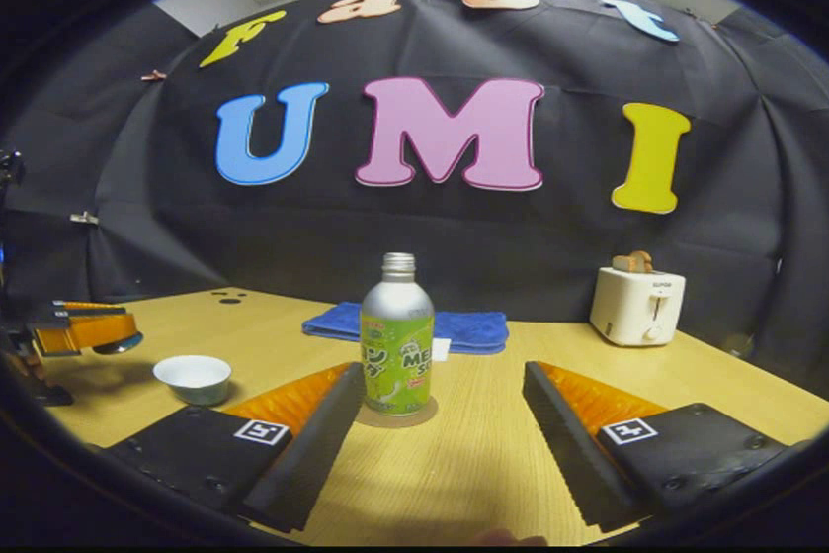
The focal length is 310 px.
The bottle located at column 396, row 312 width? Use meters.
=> Around 0.060 meters.
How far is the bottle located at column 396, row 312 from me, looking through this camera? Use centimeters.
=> Around 24.5 centimeters.
